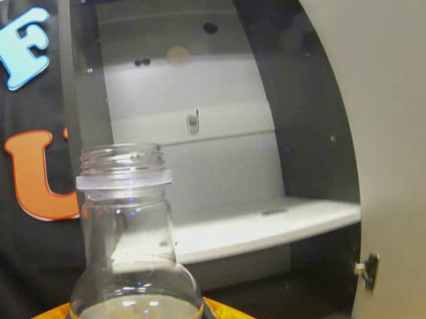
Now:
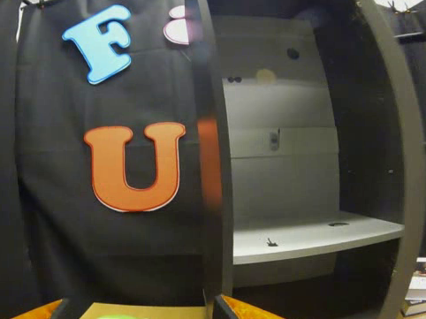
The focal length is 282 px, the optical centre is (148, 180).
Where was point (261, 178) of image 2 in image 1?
[182, 166]
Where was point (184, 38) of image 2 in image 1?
hidden
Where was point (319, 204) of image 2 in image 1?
[257, 190]
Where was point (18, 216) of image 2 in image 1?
out of view
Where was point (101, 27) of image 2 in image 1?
[20, 32]
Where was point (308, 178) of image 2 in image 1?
[239, 162]
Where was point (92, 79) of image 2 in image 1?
[11, 85]
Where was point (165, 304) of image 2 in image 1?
hidden
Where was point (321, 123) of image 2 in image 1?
[249, 98]
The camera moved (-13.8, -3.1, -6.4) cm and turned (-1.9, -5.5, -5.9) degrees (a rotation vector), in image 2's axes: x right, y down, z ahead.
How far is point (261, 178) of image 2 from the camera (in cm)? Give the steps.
Same point in image 1: (182, 166)
Lens distortion: too large to triangulate
Estimated depth ≈ 61.1 cm
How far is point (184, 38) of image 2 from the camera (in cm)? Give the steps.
Same point in image 1: hidden, so can't triangulate
Estimated depth ≈ 84.4 cm
